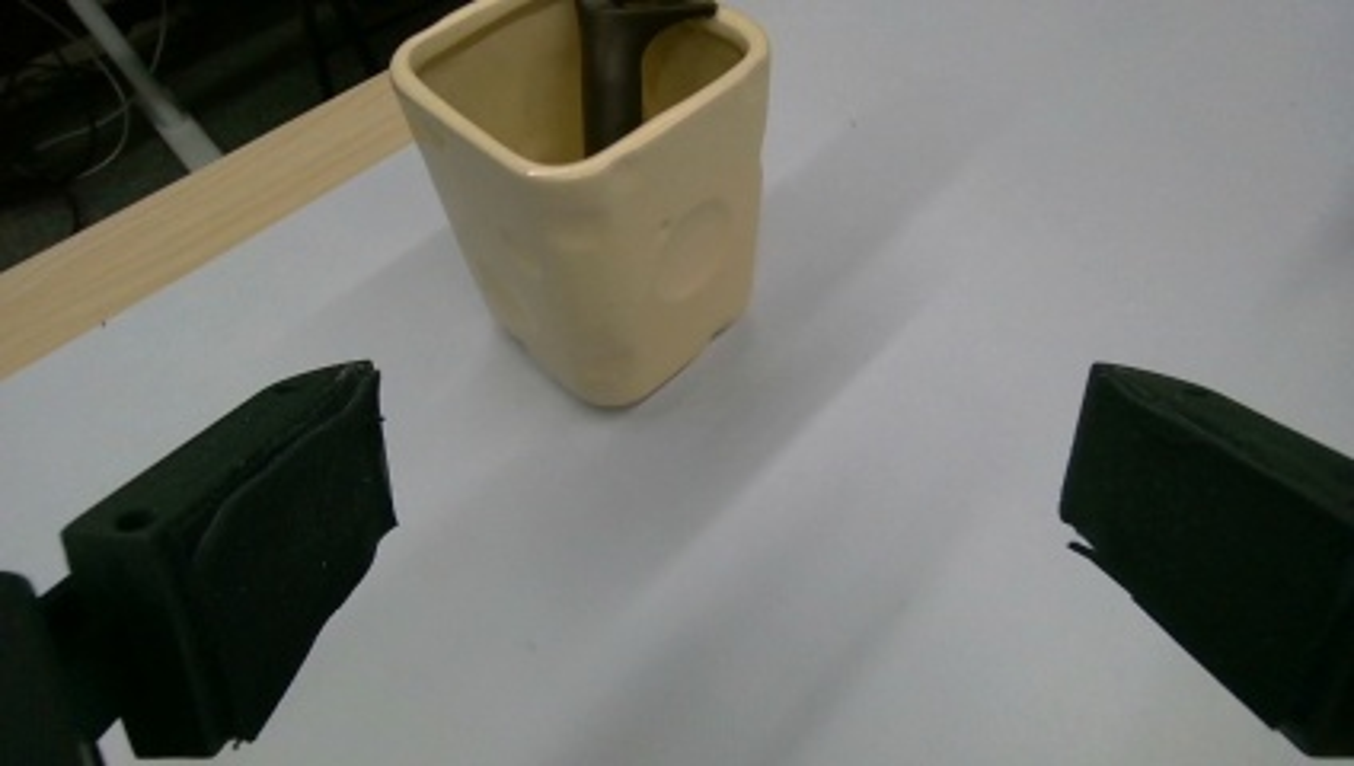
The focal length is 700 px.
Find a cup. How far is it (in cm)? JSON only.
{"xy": [608, 234], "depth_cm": 17.3}
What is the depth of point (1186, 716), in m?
0.188
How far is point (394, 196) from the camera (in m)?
0.316
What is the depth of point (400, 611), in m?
0.211
